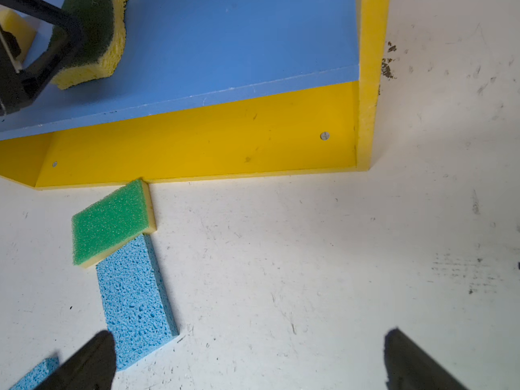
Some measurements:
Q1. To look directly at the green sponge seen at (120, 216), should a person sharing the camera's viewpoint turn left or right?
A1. left

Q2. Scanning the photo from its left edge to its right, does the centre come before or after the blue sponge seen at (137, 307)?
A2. after

